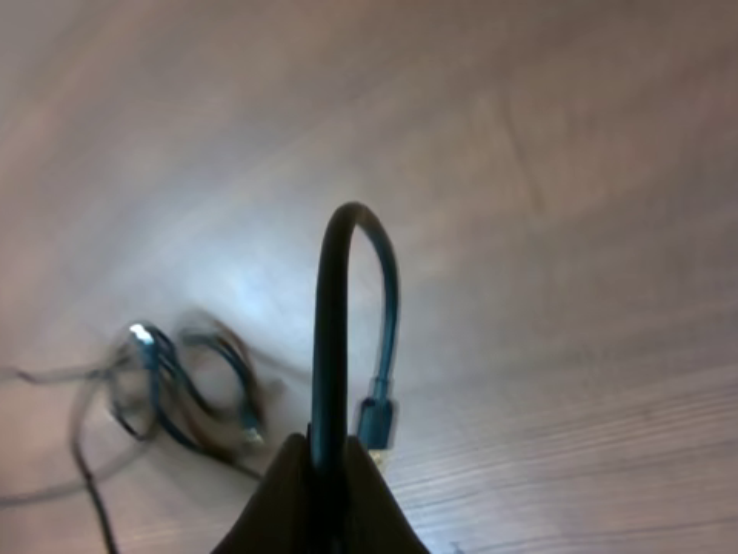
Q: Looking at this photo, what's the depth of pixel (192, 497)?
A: 501 mm
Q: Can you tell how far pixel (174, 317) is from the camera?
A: 485 mm
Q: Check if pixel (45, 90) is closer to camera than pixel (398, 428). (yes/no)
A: No
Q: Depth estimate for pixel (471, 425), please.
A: 370 mm
